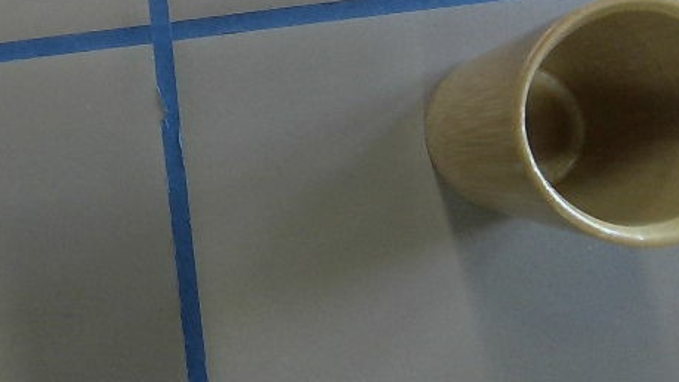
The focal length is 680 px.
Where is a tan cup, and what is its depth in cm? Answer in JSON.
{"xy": [607, 120], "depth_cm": 32.0}
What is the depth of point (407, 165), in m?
0.351
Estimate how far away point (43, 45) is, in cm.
36.0
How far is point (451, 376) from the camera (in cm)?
34.4
